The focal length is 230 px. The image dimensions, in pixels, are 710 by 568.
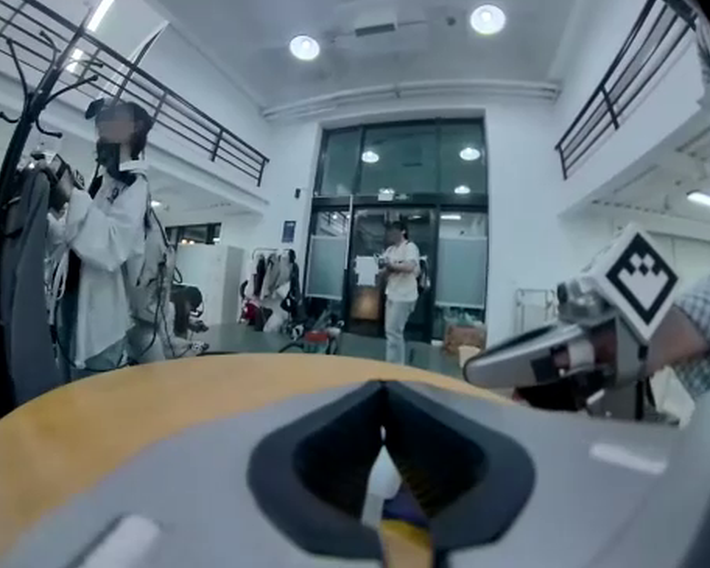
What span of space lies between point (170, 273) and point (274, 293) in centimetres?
311.9

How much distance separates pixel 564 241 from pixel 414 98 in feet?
11.571

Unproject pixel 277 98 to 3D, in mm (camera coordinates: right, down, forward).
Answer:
(-1680, -3820, 3960)

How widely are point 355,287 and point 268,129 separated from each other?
12.797 feet

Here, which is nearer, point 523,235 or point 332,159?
point 523,235

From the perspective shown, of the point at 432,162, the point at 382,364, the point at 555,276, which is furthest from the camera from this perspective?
the point at 432,162

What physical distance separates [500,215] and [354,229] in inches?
96.35

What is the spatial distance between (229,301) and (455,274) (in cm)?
411.4

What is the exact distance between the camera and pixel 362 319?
3964mm

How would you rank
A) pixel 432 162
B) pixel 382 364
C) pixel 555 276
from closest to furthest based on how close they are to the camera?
pixel 382 364
pixel 555 276
pixel 432 162

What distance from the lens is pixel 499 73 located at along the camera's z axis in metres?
2.628

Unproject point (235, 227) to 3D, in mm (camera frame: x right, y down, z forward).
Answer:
(-2553, -1164, 4658)

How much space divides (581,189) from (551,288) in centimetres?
146.9

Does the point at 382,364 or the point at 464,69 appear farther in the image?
the point at 464,69

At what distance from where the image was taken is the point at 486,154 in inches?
129.50

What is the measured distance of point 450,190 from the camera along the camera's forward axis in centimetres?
356.9

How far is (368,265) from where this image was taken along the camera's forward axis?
397.3cm

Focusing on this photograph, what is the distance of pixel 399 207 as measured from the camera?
384.9cm

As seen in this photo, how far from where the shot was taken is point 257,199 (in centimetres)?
423.3

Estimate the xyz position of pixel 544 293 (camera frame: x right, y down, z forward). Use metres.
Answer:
(2.702, 0.176, 2.774)

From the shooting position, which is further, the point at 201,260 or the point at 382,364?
the point at 201,260

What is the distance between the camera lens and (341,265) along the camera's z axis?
4.149 m

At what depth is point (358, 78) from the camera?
3438mm
